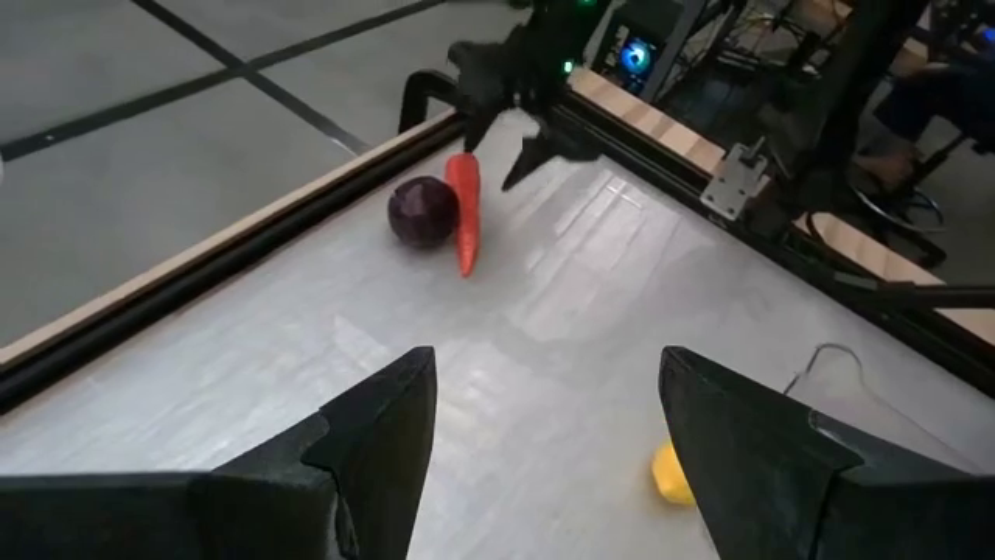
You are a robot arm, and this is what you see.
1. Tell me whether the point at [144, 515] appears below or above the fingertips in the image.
In the image, the point at [144, 515] is below the fingertips.
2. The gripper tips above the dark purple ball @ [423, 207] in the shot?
No.
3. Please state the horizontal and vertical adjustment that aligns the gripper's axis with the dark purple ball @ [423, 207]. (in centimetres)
You'd move 8.3 cm to the left and 3.5 cm down.
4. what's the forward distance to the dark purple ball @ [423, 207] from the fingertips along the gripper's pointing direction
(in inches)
14.1 in forward.
